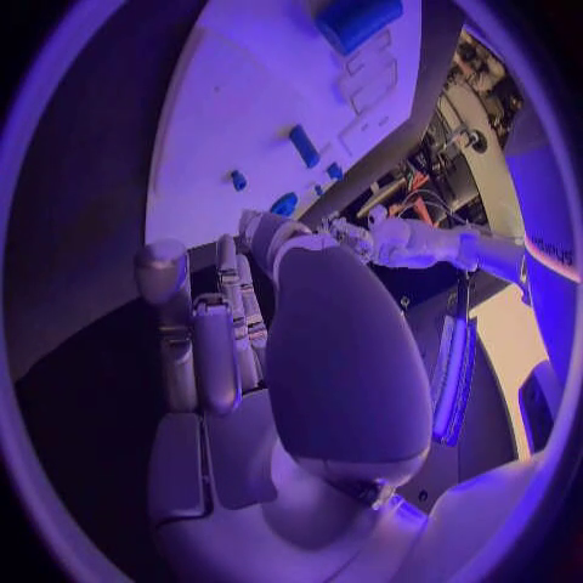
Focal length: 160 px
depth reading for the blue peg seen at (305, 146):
5.5 inches.
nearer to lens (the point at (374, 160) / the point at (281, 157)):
The point at (281, 157).
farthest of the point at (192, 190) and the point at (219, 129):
The point at (192, 190).
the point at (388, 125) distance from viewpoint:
8.8 inches.
